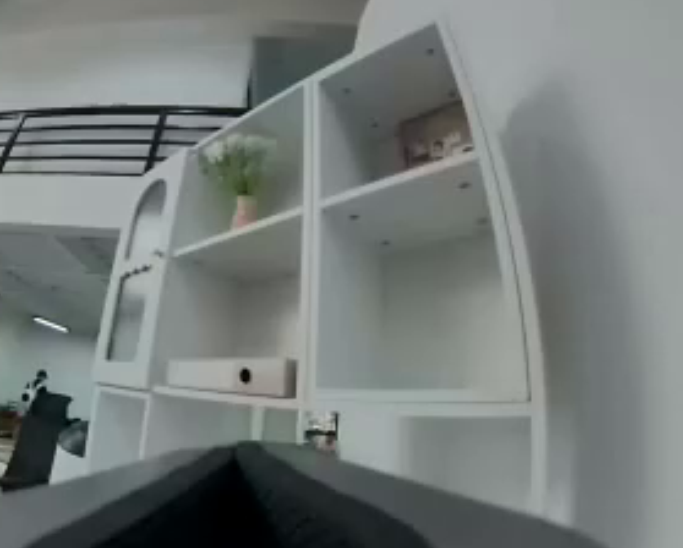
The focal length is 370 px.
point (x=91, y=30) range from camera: 299.0 centimeters
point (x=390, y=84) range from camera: 73.2 centimeters
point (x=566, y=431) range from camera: 57.3 centimeters
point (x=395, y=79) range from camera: 72.1 centimeters
